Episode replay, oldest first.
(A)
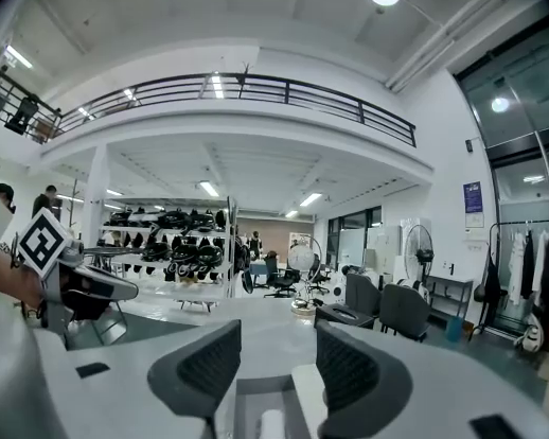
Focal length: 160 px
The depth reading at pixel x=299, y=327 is fifty-seven centimetres.
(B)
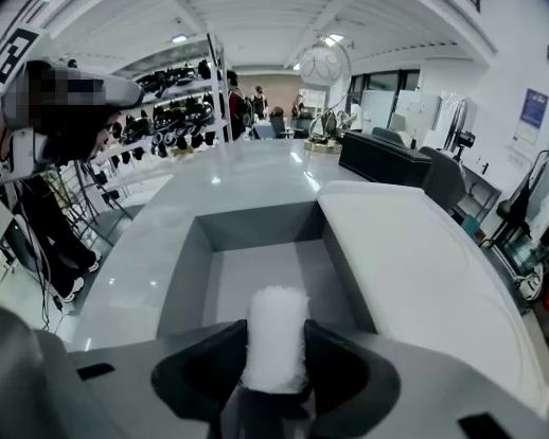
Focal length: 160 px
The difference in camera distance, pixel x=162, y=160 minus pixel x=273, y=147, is one hundred thirty-five centimetres.
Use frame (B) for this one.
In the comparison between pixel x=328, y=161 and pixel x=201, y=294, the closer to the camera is pixel x=201, y=294.
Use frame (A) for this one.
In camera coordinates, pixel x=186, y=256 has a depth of one hundred seventy-three centimetres.
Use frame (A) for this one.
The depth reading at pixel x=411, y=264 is two hundred seven centimetres.
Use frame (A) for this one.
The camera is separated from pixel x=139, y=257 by one hundred sixty-seven centimetres.
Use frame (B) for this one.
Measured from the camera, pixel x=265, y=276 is fifteen centimetres away.
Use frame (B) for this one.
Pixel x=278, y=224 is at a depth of sixteen centimetres.
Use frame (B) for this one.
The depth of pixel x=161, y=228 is twenty-two centimetres.
